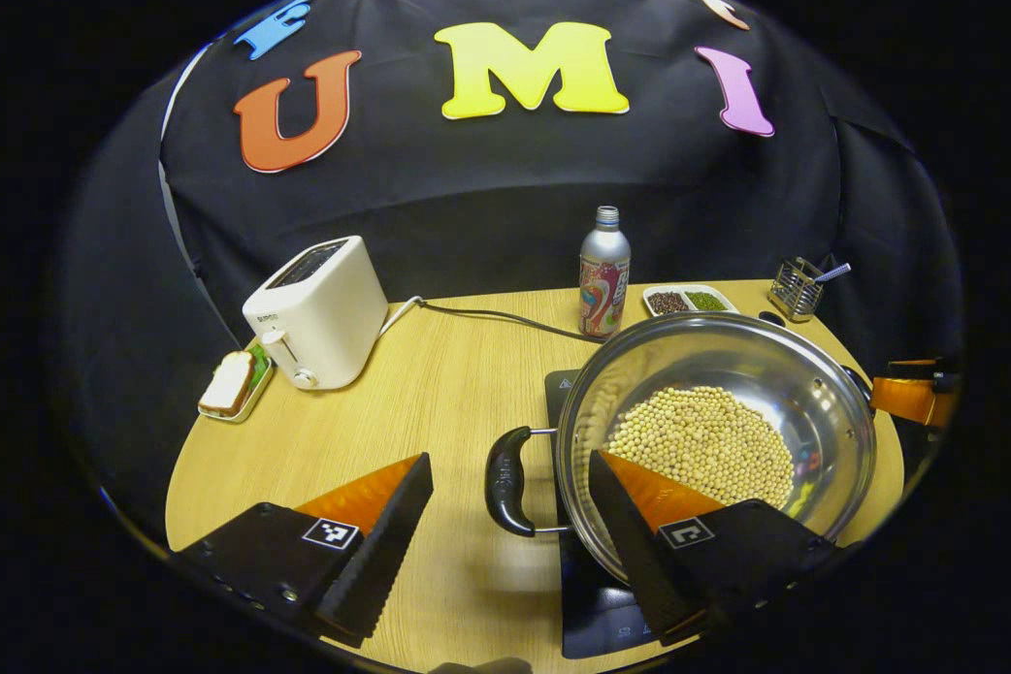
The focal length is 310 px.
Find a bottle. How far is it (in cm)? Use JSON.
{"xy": [603, 278], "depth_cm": 35.3}
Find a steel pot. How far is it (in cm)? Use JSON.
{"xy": [770, 382], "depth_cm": 21.7}
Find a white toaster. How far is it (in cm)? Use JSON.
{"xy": [318, 310], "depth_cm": 30.8}
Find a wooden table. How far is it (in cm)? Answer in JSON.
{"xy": [441, 382], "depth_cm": 37.6}
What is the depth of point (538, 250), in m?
0.582
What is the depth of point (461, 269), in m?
0.595
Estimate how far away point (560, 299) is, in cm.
51.3
